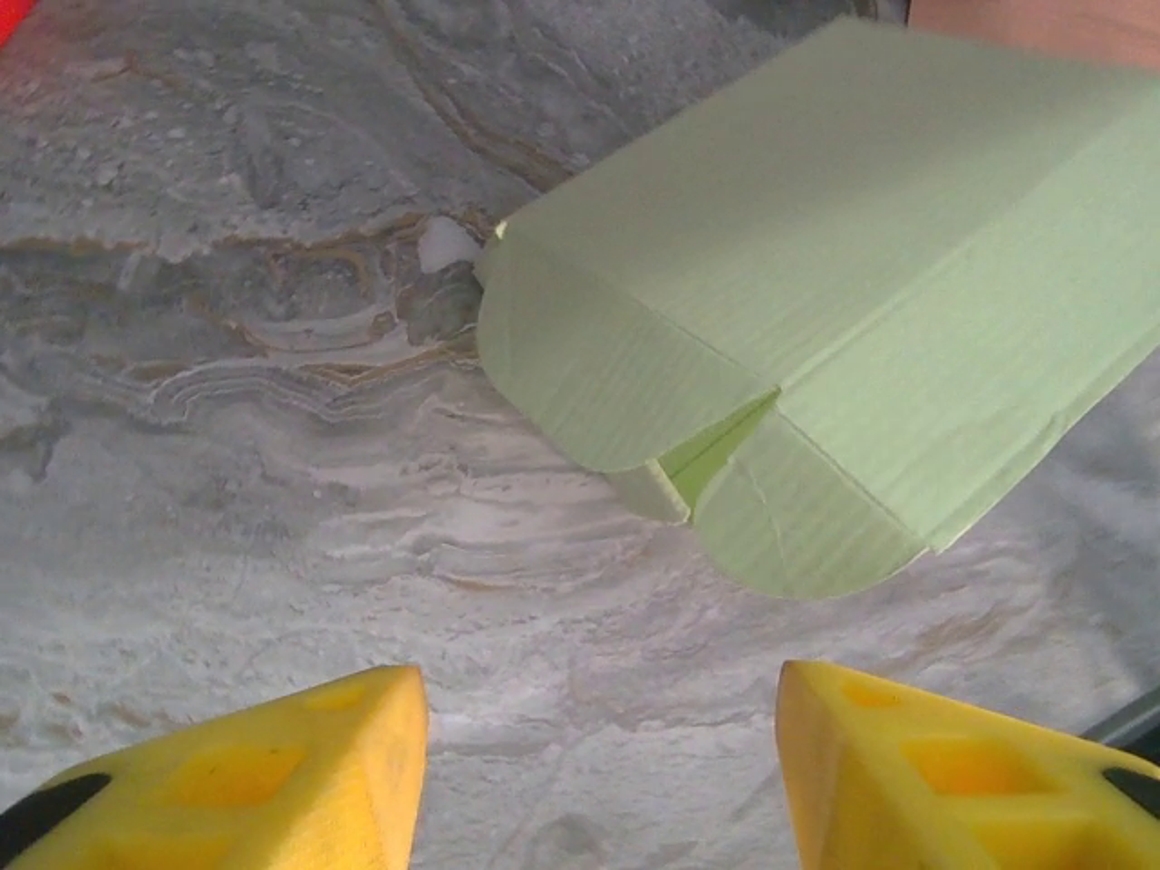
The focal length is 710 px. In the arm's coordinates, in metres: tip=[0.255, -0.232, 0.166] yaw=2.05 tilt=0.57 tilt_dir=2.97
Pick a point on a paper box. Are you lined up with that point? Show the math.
Paper box: at (827, 307)
Where the gripper would land: (431, 542)
Offset right in the image ~ 0.060 m
Offset up in the image ~ 0.060 m
Image right, in the arm's axes = (cos(yaw), sin(yaw)) = (cos(2.05), sin(2.05)) = (-0.461, 0.887)
Image up, in the arm's axes = (-sin(yaw), cos(yaw)) = (-0.887, -0.461)
Move = offset right * image right + offset up * image up = 0.060 * (-0.461, 0.887) + 0.060 * (-0.887, -0.461) = (-0.081, 0.026) m
Target = tip + move = (0.255, -0.232) + (-0.081, 0.026) = (0.174, -0.206) m
Distance to move = sqrt((-0.081)**2 + 0.026**2) = 0.085 m
Lined up (within 0.02 m)? 0.085 >= 0.02, so no
